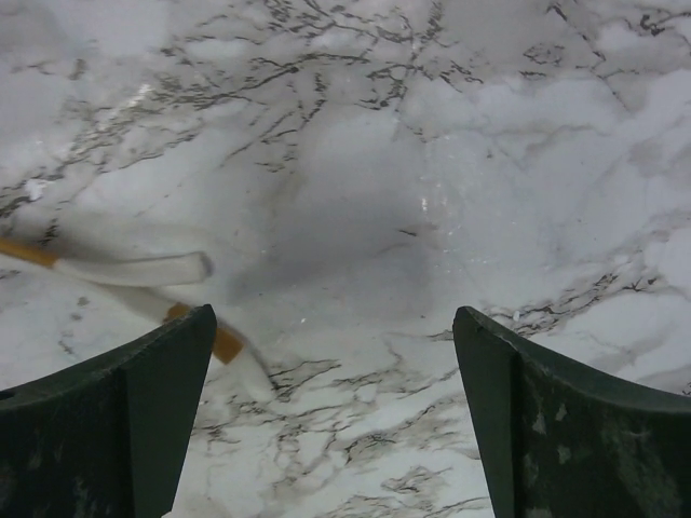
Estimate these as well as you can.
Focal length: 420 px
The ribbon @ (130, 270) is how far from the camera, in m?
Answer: That's 0.159 metres.
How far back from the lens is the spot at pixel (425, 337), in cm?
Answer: Maybe 18.2 centimetres.
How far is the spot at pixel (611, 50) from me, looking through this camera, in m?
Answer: 0.142 metres or so.
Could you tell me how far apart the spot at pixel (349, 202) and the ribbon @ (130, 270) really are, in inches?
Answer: Roughly 3.4 inches in a straight line.
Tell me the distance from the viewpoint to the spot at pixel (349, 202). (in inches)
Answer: 6.1 inches or so.
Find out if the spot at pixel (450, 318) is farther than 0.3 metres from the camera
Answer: no
